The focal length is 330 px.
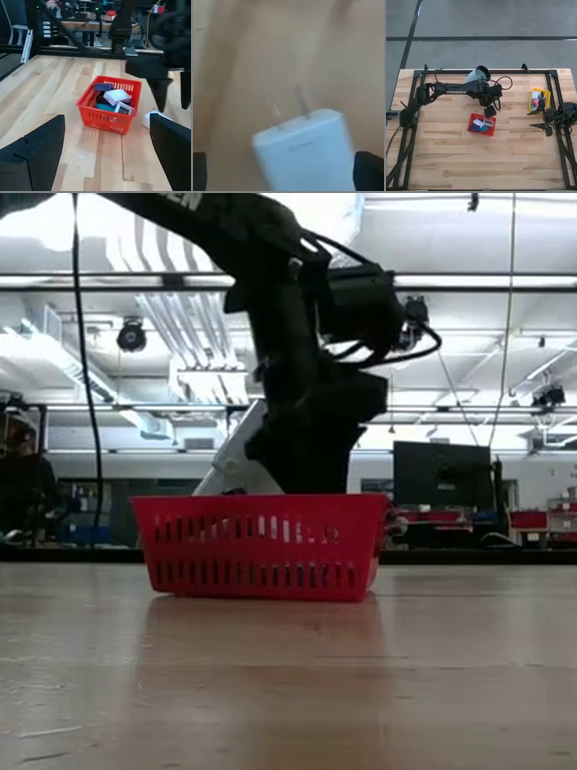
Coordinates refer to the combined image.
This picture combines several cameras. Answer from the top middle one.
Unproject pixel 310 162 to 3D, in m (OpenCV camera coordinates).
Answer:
(0.008, 0.027, 0.131)

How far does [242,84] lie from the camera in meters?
0.152

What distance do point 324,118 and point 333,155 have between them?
0.056 feet

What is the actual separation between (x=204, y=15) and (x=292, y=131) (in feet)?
0.217

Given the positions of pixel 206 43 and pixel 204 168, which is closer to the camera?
pixel 204 168

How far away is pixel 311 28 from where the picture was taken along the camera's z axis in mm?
154

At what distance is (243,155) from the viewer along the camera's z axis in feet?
0.507

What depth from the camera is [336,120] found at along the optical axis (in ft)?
0.439

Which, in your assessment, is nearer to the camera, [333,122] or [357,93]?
[333,122]

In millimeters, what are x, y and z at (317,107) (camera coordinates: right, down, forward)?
(13, 6, 158)

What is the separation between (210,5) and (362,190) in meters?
0.102

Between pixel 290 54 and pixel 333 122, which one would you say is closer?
pixel 333 122

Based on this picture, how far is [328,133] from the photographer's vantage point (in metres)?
0.132

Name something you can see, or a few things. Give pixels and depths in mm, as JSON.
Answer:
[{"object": "white plug adapter", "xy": [307, 172], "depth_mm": 131}]

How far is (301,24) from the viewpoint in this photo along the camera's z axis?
15.4 cm

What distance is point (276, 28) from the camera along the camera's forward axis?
0.152 m

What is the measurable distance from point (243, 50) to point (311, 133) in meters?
0.051

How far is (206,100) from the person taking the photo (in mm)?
150
